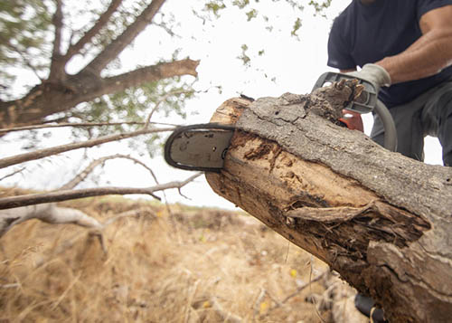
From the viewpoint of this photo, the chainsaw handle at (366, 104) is 83 centimetres away.
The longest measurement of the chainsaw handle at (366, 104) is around 28 centimetres.
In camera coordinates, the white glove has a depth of 87 centimetres.
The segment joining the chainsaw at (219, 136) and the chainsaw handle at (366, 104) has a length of 48 centimetres.
